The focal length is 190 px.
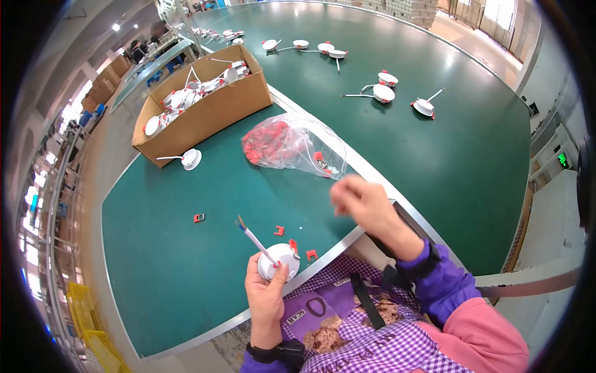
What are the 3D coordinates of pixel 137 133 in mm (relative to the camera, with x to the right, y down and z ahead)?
(-544, -164, 438)

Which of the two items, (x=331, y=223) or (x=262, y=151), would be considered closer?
(x=331, y=223)

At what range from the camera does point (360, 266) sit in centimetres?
44.7

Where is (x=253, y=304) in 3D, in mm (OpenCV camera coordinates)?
(-75, 185, 243)

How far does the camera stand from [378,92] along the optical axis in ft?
1.66

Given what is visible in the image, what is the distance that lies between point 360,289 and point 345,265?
103mm

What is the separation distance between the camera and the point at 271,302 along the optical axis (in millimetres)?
237

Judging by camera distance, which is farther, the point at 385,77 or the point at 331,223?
the point at 385,77

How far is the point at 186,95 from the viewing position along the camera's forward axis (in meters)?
0.59

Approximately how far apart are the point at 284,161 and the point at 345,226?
0.650ft

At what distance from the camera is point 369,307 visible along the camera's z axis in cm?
30.7

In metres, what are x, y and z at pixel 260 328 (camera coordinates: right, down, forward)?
(-0.064, 0.223, 0.227)

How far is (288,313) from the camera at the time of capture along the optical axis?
38.2 centimetres

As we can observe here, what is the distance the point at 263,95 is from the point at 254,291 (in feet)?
1.61

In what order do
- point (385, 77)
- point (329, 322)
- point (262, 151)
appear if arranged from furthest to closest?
point (385, 77) → point (262, 151) → point (329, 322)

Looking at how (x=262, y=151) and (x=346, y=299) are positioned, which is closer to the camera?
(x=346, y=299)

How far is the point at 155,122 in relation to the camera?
489 mm

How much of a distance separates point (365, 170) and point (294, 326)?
1.327 ft

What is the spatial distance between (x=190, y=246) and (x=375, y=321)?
44.9cm

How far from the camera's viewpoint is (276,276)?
0.867ft

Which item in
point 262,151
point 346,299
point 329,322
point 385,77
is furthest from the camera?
point 385,77

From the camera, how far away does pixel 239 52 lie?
62.8 cm

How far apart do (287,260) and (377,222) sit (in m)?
0.15
